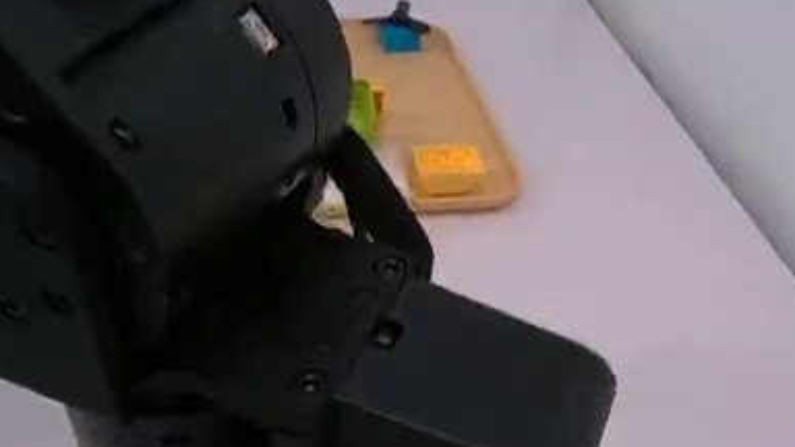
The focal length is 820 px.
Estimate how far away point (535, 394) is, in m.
0.156
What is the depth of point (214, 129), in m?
0.134
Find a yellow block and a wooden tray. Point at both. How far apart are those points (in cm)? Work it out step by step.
Yellow block: at (444, 170), depth ≈ 57.2 cm
Wooden tray: at (435, 106), depth ≈ 67.0 cm
Difference across the image ≈ 7.3 cm
Depth difference = 67.0 - 57.2 = 9.8 cm
Distance = sqrt(difference across the image^2 + depth difference^2) = sqrt(7.3^2 + 9.8^2) = 12.2 cm
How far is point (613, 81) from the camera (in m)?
0.746
